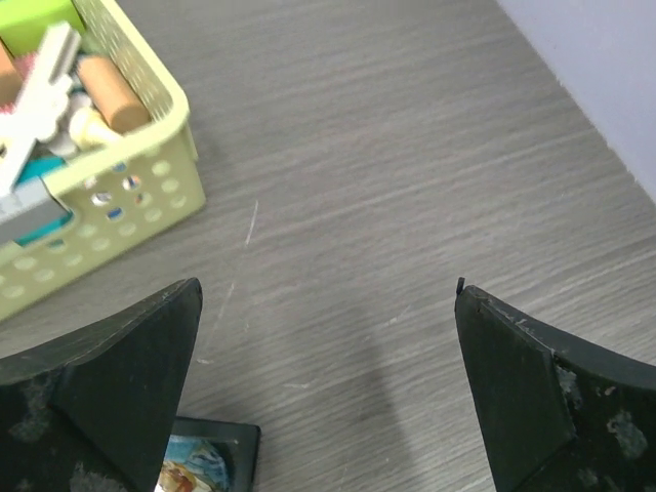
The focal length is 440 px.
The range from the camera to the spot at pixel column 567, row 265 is 25 cm.
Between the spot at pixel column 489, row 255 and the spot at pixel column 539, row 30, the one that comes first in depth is the spot at pixel column 489, row 255.
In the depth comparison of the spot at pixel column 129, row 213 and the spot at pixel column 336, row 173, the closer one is the spot at pixel column 129, row 213.
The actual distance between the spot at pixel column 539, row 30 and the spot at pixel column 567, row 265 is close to 20 cm.
